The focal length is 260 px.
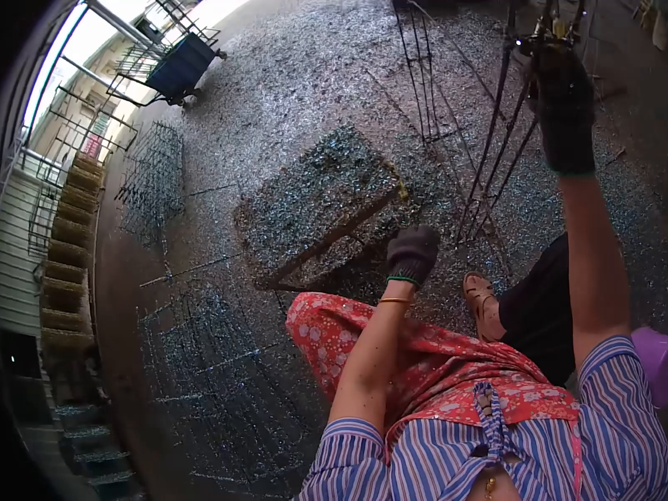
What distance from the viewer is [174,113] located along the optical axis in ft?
6.592

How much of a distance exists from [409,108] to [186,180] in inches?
56.07

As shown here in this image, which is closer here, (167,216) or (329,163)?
(329,163)

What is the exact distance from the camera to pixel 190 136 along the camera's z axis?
1.623m

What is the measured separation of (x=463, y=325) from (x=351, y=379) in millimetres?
533

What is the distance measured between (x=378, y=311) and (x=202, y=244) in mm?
1181

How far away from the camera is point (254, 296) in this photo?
3.403 feet

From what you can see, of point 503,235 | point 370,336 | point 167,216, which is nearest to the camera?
point 370,336

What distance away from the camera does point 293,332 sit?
18.42 inches

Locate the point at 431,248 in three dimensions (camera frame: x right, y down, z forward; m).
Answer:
(0.181, -0.004, 0.454)

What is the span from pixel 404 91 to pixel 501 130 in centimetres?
45.4

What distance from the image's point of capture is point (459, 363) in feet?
1.162

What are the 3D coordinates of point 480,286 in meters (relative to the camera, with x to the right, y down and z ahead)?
(0.419, 0.104, 0.646)

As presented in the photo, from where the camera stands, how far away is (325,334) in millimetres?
439

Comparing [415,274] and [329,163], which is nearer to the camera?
[415,274]

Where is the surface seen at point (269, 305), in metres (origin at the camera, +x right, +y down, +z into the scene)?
(-0.265, 0.221, 1.000)

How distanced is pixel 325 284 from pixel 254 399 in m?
0.526

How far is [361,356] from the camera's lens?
1.113 ft

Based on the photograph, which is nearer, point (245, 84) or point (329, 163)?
point (329, 163)

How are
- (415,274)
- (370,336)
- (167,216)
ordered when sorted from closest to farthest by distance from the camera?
1. (370,336)
2. (415,274)
3. (167,216)

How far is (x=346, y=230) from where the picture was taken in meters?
0.660

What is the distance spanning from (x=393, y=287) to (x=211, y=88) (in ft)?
7.330

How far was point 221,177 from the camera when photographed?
1.309 m
